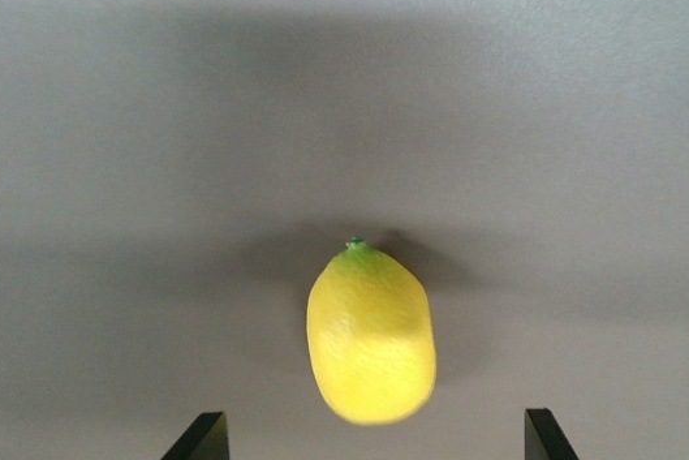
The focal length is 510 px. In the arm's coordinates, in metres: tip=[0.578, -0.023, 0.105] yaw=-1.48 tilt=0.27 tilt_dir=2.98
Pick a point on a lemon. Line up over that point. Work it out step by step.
Lemon: at (369, 314)
Where the gripper would land: (392, 323)
Offset right in the picture ≈ -0.010 m
Offset up in the picture ≈ 0.004 m
Picture right, in the arm's axes = (cos(yaw), sin(yaw)) = (cos(-1.48), sin(-1.48)) = (0.091, -0.996)
Picture up, in the arm's axes = (-sin(yaw), cos(yaw)) = (0.996, 0.091)
Move = offset right × picture right + offset up × picture up = -0.010 × (0.091, -0.996) + 0.004 × (0.996, 0.091) = (0.003, 0.010) m
New position = tip + move = (0.578, -0.023) + (0.003, 0.010) = (0.581, -0.013) m
Length of the move = √(0.003² + 0.010²) = 0.010 m
Lined up before moving (within 0.02 m)? 0.010 < 0.02, so yes
